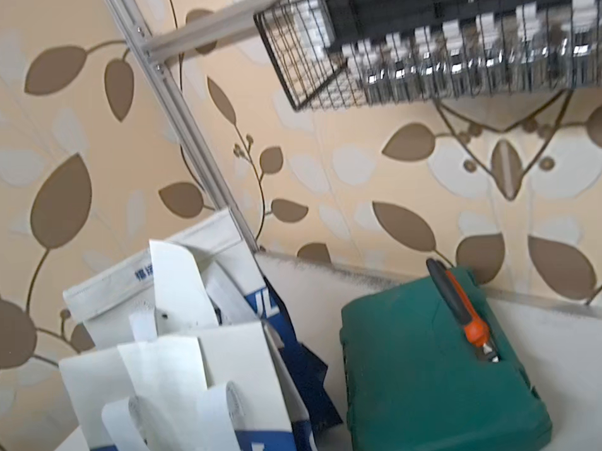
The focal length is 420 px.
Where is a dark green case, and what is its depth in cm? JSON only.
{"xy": [447, 410], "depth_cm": 42.9}
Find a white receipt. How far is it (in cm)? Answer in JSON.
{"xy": [182, 300], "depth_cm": 44.2}
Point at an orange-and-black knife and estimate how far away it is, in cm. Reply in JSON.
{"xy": [467, 318], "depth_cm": 48.1}
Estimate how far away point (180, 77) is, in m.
0.77
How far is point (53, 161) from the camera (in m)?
0.69
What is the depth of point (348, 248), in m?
0.76
